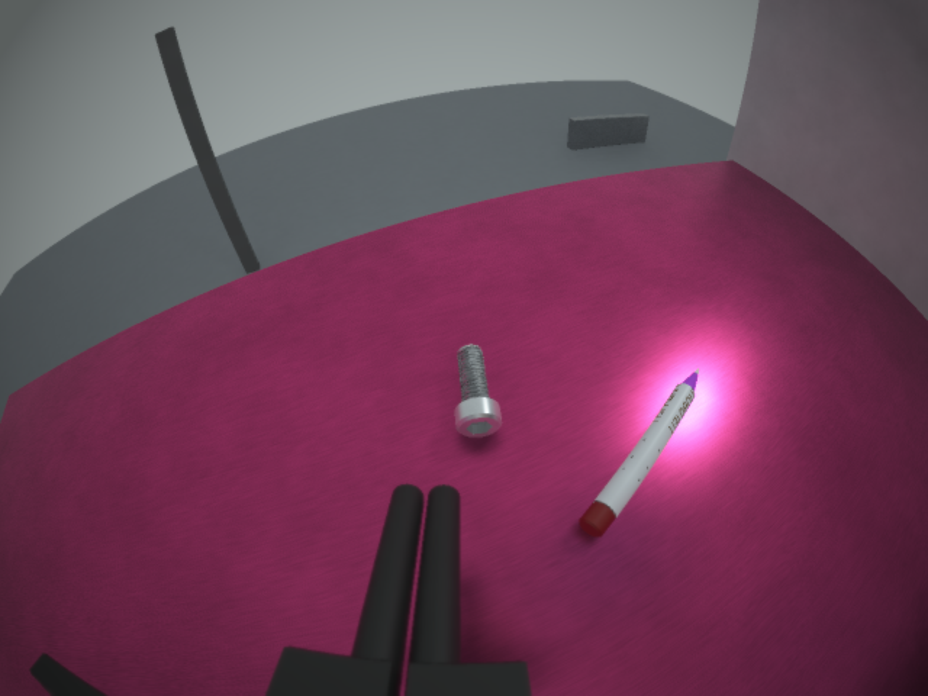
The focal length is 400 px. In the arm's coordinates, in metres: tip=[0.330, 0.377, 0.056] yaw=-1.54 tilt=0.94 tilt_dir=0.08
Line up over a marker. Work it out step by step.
Marker: pixel (640, 460)
Where the gripper would land if lowered vertically: (450, 552)
Error right in the image: about 0.099 m
Error up in the image: about 0.037 m
Image right, in the arm's axes = (cos(yaw), sin(yaw)) = (cos(-1.54), sin(-1.54)) = (0.031, -1.000)
Image up, in the arm's axes = (-sin(yaw), cos(yaw)) = (1.000, 0.031)
Move = error right * image right + error up * image up = 0.099 * (0.031, -1.000) + 0.037 * (1.000, 0.031) = (0.040, -0.098) m
Target = tip + move = (0.330, 0.377) + (0.040, -0.098) = (0.370, 0.279) m
Length of the move = sqrt(0.040^2 + (-0.098)^2) = 0.106 m
Lined up to begin with (within 0.02 m)? 0.106 >= 0.02, so no
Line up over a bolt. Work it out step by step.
Bolt: pixel (474, 396)
Where the gripper would land if lowered vertically: (450, 552)
Error right in the image: about 0.013 m
Error up in the image: about 0.080 m
Image right, in the arm's axes = (cos(yaw), sin(yaw)) = (cos(-1.54), sin(-1.54)) = (0.031, -1.000)
Image up, in the arm's axes = (-sin(yaw), cos(yaw)) = (1.000, 0.031)
Move = error right * image right + error up * image up = 0.013 * (0.031, -1.000) + 0.080 * (1.000, 0.031) = (0.080, -0.011) m
Target = tip + move = (0.330, 0.377) + (0.080, -0.011) = (0.410, 0.366) m
Length of the move = sqrt(0.080^2 + (-0.011)^2) = 0.081 m
Lined up to begin with (within 0.02 m)? 0.081 >= 0.02, so no
